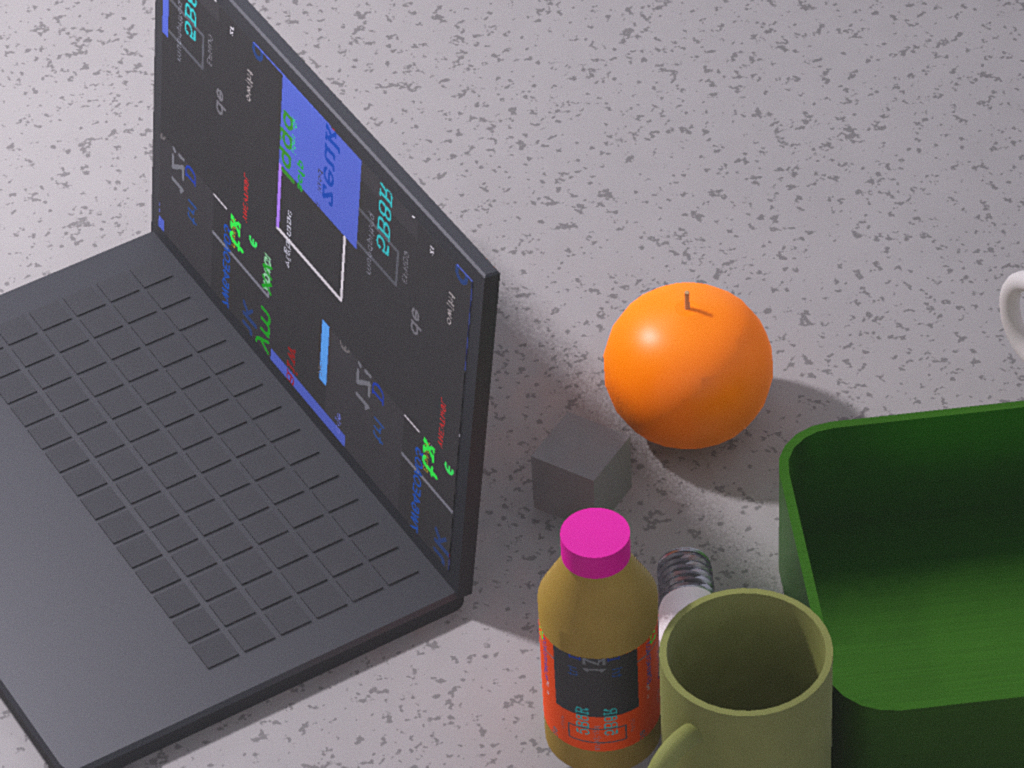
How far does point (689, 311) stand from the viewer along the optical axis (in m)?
1.90

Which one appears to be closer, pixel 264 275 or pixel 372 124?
pixel 264 275

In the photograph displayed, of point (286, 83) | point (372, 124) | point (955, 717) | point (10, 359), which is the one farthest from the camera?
point (372, 124)

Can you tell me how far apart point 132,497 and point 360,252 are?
175 millimetres

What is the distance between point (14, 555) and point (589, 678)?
306 mm

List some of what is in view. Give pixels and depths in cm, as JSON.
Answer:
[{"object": "bottle", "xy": [599, 646], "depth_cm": 173.7}]

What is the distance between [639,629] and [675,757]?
2.90 inches

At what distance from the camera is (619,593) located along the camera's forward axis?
173.0 centimetres

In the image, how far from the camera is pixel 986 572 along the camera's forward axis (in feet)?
6.13

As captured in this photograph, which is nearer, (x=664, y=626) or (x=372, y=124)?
(x=664, y=626)

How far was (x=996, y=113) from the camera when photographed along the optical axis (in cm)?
211.3

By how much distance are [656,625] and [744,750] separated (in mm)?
85

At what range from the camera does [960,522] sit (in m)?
1.89

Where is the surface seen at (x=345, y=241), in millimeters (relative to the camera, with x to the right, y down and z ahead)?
(-77, -66, 1855)

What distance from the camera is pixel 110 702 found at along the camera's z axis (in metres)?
1.82

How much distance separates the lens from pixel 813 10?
7.161 ft

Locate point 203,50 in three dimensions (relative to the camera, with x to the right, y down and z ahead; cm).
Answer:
(-14.8, -16.0, 193.3)

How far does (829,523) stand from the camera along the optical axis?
189.7 centimetres
